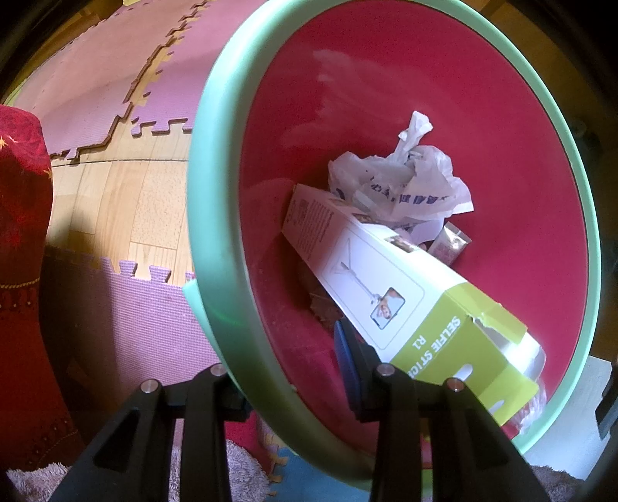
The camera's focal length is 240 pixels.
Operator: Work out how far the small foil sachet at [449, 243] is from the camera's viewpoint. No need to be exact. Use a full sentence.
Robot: In camera coordinates, the small foil sachet at [449, 243] has a depth of 22 cm.
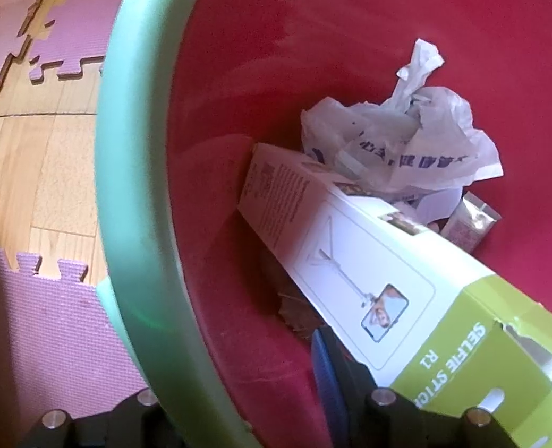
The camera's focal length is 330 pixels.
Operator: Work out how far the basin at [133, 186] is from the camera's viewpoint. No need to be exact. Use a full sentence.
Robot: In camera coordinates, the basin at [133, 186] has a depth of 4 cm.
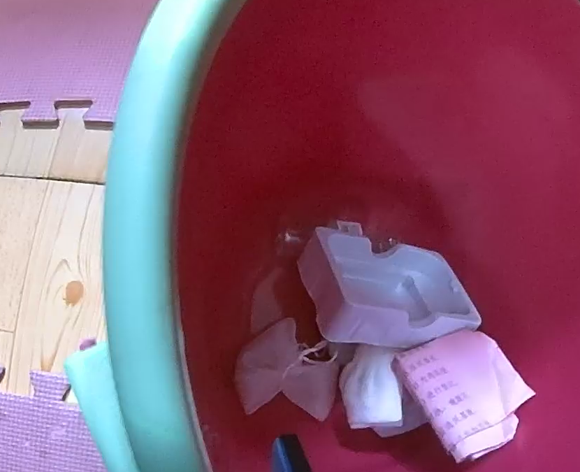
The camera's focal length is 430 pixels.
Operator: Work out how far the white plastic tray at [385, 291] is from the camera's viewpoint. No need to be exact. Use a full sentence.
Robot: In camera coordinates, the white plastic tray at [385, 291] has a depth of 27 cm.
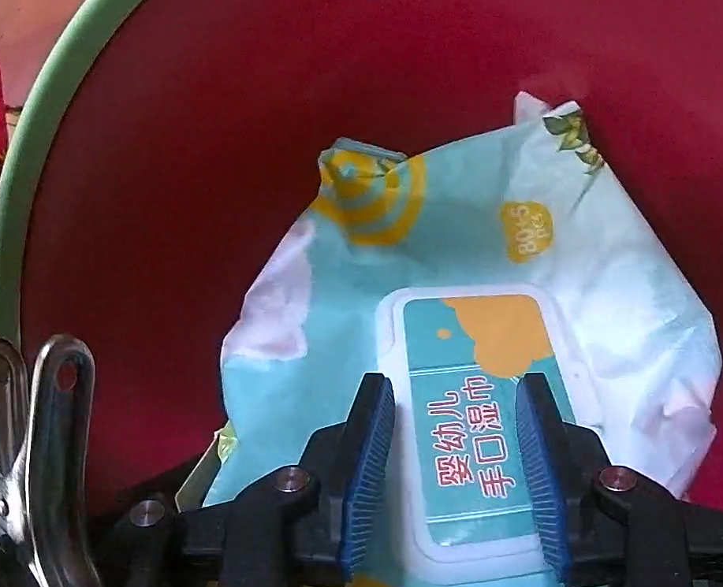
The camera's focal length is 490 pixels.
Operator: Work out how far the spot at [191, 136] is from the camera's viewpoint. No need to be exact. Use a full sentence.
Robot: In camera coordinates, the spot at [191, 136] has a depth of 16 cm.
